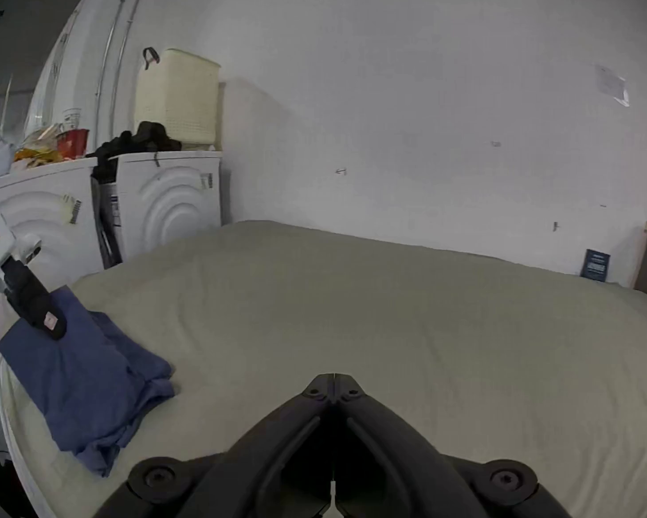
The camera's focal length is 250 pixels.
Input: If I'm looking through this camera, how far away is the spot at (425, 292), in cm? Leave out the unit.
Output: 54.1
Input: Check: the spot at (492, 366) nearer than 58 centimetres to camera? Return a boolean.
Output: True
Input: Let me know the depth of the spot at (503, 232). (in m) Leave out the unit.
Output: 0.866
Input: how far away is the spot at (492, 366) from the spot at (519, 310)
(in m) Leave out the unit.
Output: 0.253
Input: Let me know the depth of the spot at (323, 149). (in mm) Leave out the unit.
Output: 1057
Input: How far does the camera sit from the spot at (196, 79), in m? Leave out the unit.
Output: 0.904
